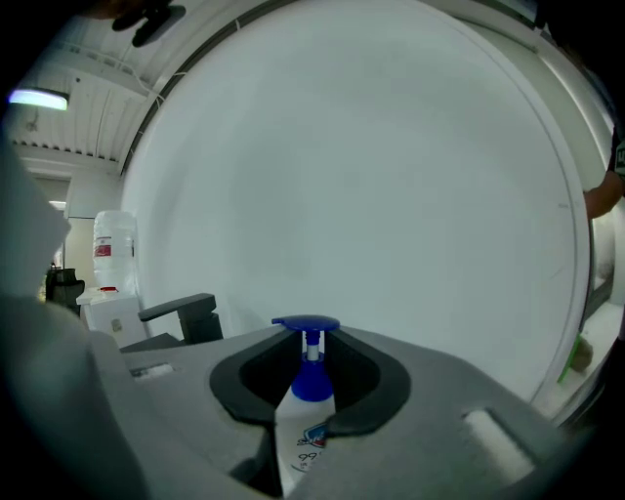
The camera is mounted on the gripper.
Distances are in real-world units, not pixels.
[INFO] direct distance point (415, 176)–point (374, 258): 10 centimetres
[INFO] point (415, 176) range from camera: 13 centimetres
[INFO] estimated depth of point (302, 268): 17 centimetres
